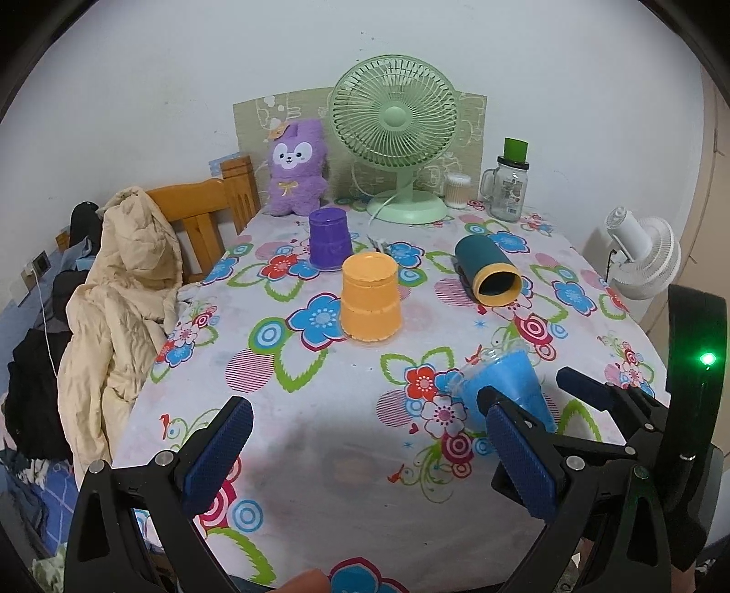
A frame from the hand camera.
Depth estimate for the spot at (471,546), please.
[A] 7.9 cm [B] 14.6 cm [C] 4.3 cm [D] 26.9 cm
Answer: [B]
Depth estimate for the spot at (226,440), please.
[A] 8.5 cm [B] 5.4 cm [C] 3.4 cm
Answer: [A]
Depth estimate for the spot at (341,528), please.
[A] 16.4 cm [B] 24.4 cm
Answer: [A]
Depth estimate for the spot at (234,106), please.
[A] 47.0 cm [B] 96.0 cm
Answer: [A]
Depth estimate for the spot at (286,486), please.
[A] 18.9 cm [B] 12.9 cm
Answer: [A]
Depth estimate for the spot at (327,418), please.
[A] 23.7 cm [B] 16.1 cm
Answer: [A]
